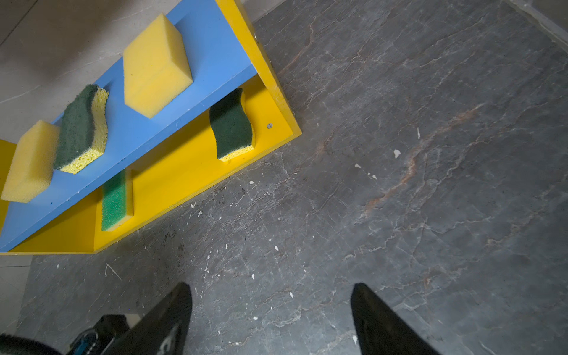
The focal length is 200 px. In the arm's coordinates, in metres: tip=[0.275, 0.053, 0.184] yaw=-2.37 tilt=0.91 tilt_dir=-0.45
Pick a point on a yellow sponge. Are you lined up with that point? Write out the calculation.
Yellow sponge: pixel (154, 58)
Spot straight below the gripper: (327, 270)
Offset right in the image ≈ -0.130 m
Offset up in the image ≈ 0.202 m
Image right, in the arm's axes = (cos(yaw), sin(yaw)) = (cos(-2.37), sin(-2.37)) = (-0.717, -0.697)
Image up, in the arm's axes = (-sin(yaw), cos(yaw)) = (0.697, -0.717)
Move = offset right * image right + offset up * image up = -0.130 * (-0.717, -0.697) + 0.202 * (0.697, -0.717) = (0.234, -0.054) m
Target = tip + move = (0.275, 0.053) + (0.234, -0.054) = (0.509, -0.001) m
Distance to move = sqrt(0.234^2 + (-0.054)^2) = 0.240 m
Lined up (within 0.02 m)? 0.240 >= 0.02, so no
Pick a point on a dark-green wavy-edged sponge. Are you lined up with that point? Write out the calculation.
Dark-green wavy-edged sponge: pixel (231, 126)
Spot straight below the gripper: (327, 270)
Offset right in the image ≈ -0.127 m
Offset up in the image ≈ 0.206 m
Image right, in the arm's axes = (cos(yaw), sin(yaw)) = (cos(-2.37), sin(-2.37)) = (-0.717, -0.697)
Image up, in the arm's axes = (-sin(yaw), cos(yaw)) = (0.697, -0.717)
Move = offset right * image right + offset up * image up = -0.127 * (-0.717, -0.697) + 0.206 * (0.697, -0.717) = (0.235, -0.059) m
Target = tip + move = (0.275, 0.053) + (0.235, -0.059) = (0.510, -0.006) m
Distance to move = sqrt(0.235^2 + (-0.059)^2) = 0.242 m
Lined up (within 0.02 m)? 0.242 >= 0.02, so no
